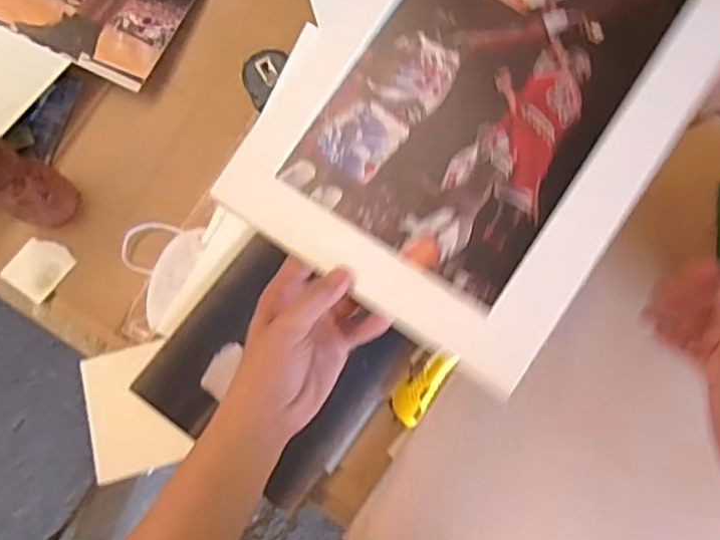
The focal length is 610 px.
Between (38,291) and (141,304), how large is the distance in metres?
0.109

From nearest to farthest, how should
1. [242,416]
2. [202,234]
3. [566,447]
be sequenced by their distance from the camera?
[242,416]
[566,447]
[202,234]

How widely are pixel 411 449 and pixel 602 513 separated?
0.195m

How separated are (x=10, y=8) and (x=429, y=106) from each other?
1.675ft

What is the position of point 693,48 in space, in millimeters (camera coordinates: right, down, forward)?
(225, -149, 386)

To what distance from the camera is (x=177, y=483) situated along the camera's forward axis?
1.320 ft

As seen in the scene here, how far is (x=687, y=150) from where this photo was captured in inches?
23.49

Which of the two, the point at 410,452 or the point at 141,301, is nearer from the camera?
the point at 410,452

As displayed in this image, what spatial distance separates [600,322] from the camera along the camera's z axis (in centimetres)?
58.0

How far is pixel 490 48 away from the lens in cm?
42.9

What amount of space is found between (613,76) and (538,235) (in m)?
0.122

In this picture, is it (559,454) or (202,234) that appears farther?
(202,234)

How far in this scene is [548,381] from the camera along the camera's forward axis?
592mm

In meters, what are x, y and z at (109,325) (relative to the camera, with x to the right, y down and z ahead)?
(-0.257, 0.058, 0.661)

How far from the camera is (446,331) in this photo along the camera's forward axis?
40.1 cm

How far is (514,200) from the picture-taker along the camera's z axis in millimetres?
400

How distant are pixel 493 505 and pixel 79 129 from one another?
0.598 m

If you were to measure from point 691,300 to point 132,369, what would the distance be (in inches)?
20.44

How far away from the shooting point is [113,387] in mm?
631

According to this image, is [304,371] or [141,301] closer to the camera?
[304,371]

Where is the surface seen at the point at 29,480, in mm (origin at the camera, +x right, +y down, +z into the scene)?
(-695, 448, 1376)

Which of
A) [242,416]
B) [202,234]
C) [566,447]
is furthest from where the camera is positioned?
[202,234]

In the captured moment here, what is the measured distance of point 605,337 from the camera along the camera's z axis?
0.578m
